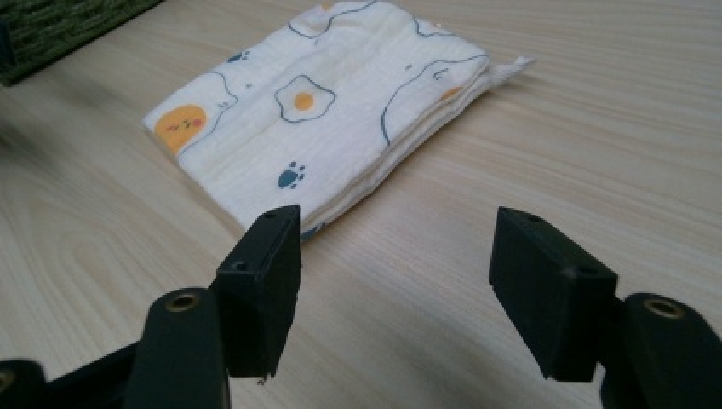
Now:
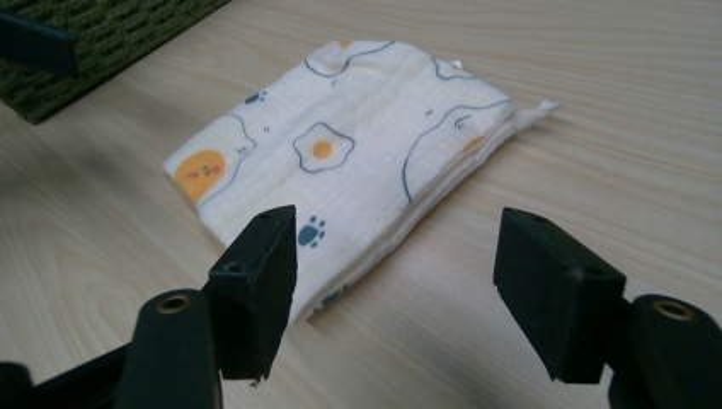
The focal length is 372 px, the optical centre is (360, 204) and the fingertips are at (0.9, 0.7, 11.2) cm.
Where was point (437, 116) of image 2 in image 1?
[416, 70]
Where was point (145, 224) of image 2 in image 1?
[122, 175]
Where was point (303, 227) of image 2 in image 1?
[284, 172]
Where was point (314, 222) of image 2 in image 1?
[294, 167]
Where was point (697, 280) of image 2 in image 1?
[655, 214]
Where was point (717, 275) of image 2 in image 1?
[673, 209]
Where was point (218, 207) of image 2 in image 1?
[198, 153]
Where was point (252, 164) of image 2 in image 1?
[233, 115]
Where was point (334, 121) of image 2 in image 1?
[316, 75]
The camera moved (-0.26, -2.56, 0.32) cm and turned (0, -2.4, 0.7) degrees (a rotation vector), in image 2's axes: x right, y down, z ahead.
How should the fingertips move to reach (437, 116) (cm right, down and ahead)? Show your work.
In image 1: (416, 70)
Lens distortion: small
Corrected for the turn = (416, 70) rotated by (0, 2.4, -0.7) degrees = (430, 68)
Parallax in y = 68 - 116 = -48 px
Pixels from centre = 68 - 204 = -136 px
Depth = (focal length · move down - pixels from centre · move ahead) / parallax = (372 · (-2.56) - (-136) · 0.32) / (-48) = (-952.32 - (-43.52)) / (-48) = -908.8 / (-48) = 18.9 cm
Right of the camera = (x - centre x) · depth / focal length = (437 - 360) · 18.9 / 372 = 3.9 cm
Down from the camera = (y - centre y) · depth / focal length = (116 - 204) · 18.9 / 372 = -4.5 cm
Offset = (right, down, depth) - fingertips = (3.9, -4.5, 18.9) - (0.9, 0.7, 11.2) = (3.0, -5.2, 7.7) cm
Between the fingers? no
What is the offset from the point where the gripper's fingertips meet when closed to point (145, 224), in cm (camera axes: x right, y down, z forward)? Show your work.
In image 1: (122, 175)
Lens distortion: small
Corrected for the turn = (122, 175) rotated by (0, 2.4, -0.7) degrees = (143, 178)
Parallax in y = 178 - 224 = -46 px
Pixels from centre = 178 - 204 = -26 px
Depth = (focal length · move down - pixels from centre · move ahead) / parallax = (372 · (-2.56) - (-26) · 0.32) / (-46) = (-952.32 - (-8.32)) / (-46) = -944 / (-46) = 20.5 cm
Right of the camera ≈ -12.0 cm
Down from the camera ≈ 1.1 cm
Offset = (right, down, depth) - fingertips = (-12.0, 1.1, 20.5) - (0.9, 0.7, 11.2) = (-12.9, 0.4, 9.3) cm
Between the fingers? no
